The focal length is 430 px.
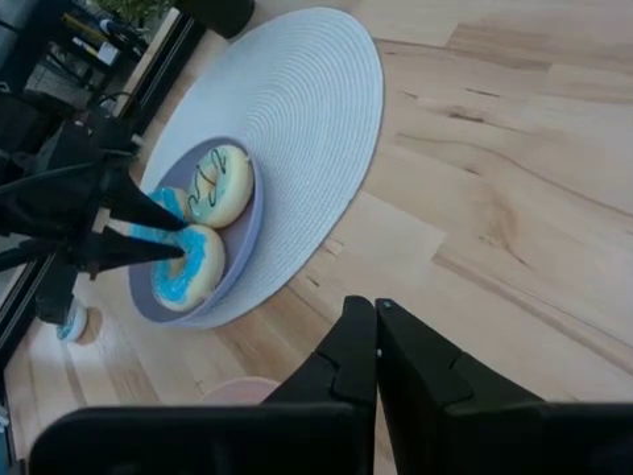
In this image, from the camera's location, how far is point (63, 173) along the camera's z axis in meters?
0.324

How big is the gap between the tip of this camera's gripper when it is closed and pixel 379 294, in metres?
0.191

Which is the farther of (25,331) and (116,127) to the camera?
(25,331)

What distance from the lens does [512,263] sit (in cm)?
24.6

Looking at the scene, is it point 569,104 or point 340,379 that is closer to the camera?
point 340,379

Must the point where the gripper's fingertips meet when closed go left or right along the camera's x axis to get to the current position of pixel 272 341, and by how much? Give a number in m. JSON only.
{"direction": "left", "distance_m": 0.050}

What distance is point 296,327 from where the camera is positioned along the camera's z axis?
1.090 feet

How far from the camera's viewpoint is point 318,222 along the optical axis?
1.157ft

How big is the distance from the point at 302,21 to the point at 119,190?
0.886ft

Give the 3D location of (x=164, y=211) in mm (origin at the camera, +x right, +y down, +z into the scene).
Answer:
(-143, -24, 407)

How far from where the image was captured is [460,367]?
0.068 m

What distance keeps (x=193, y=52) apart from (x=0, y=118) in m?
0.262

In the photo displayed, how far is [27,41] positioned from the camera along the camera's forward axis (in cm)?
94.1

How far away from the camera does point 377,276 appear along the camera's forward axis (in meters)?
0.302

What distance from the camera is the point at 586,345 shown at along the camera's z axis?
0.685 feet

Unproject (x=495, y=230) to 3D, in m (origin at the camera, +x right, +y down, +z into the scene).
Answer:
(0.110, -0.004, 0.259)

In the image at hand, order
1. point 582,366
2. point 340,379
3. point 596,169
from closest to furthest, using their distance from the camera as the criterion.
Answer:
point 340,379, point 582,366, point 596,169

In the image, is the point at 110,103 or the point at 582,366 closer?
the point at 582,366

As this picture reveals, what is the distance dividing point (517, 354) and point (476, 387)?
0.191 meters

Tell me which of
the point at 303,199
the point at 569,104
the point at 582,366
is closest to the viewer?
the point at 582,366

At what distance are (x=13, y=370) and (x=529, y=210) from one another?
0.736m

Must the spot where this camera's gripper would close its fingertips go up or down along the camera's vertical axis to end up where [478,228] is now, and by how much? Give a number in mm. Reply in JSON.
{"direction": "up", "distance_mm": 25}

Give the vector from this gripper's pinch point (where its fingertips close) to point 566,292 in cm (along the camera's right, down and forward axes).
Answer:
(11.9, 1.0, 11.4)

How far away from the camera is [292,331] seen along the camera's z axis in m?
0.334

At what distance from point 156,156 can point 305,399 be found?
586 millimetres

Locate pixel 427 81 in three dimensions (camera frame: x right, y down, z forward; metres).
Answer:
(0.088, -0.123, 0.334)

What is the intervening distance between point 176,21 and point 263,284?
50.8 centimetres
